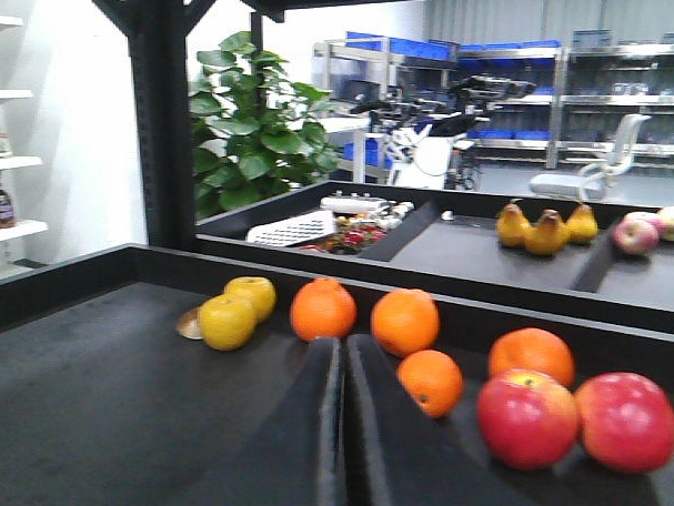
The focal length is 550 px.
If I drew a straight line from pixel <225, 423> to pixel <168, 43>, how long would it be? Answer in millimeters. 694
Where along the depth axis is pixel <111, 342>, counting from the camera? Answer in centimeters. 81.6
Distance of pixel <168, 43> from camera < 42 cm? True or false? false
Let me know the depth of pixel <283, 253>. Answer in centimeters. 102.8
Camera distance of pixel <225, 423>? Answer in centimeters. 62.4
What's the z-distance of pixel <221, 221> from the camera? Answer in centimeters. 129.8
